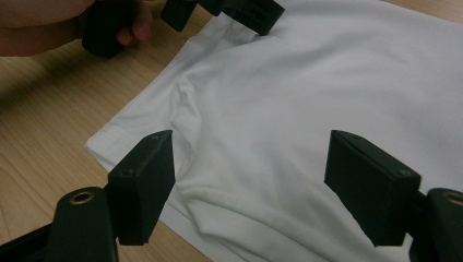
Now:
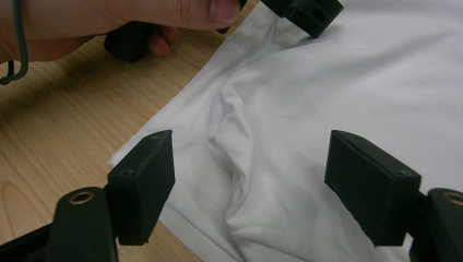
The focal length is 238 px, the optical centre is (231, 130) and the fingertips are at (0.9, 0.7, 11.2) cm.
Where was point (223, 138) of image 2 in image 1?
[179, 121]
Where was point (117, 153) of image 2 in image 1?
[92, 138]
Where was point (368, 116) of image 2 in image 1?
[307, 101]
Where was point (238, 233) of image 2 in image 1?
[185, 192]
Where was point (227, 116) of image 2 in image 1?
[183, 103]
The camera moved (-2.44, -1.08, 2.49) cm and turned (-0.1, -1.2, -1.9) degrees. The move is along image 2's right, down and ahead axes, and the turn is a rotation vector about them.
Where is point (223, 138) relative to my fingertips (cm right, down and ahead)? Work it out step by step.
Match in image 1: (179, 121)
Lens distortion: small
With the camera's turn undone = (179, 121) rotated by (0.1, 1.2, 1.9) degrees = (185, 119)
Disparity in x = 185 - 223 = -38 px
Pixels from centre = 185 - 231 = -46 px
Depth = (focal length * move right - pixels from centre * move ahead) / disparity = (238 * (-2.44) - (-46) * 2.49) / (-38) = (-580.72 - (-114.54)) / (-38) = -466.18 / (-38) = 12.3 cm
Right of the camera = (x - centre x) * depth / focal length = (223 - 231) * 12.3 / 238 = -0.4 cm
Down from the camera = (y - centre y) * depth / focal length = (138 - 130) * 12.3 / 238 = 0.4 cm
Offset = (right, down, depth) - fingertips = (-0.4, 0.4, 12.3) - (0.9, 0.7, 11.2) = (-1.3, -0.3, 1.1) cm
Is that point where the fingertips would close? maybe
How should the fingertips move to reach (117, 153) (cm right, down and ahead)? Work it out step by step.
Match in image 1: (92, 138)
Lens distortion: small
With the camera's turn undone = (92, 138) rotated by (0.1, 1.2, 1.9) degrees = (98, 133)
Disparity in y = 133 - 153 = -20 px
Pixels from centre = 133 - 130 = 3 px
Depth = (focal length * move down - pixels from centre * move ahead) / disparity = (238 * (-1.08) - 3 * 2.49) / (-20) = (-257.04 - 7.47) / (-20) = -264.51 / (-20) = 13.2 cm
Right of the camera = (x - centre x) * depth / focal length = (117 - 231) * 13.2 / 238 = -6.3 cm
Down from the camera = (y - centre y) * depth / focal length = (153 - 130) * 13.2 / 238 = 1.3 cm
Offset = (right, down, depth) - fingertips = (-6.3, 1.3, 13.2) - (0.9, 0.7, 11.2) = (-7.2, 0.6, 2.0) cm
Is that point where the fingertips would close? no
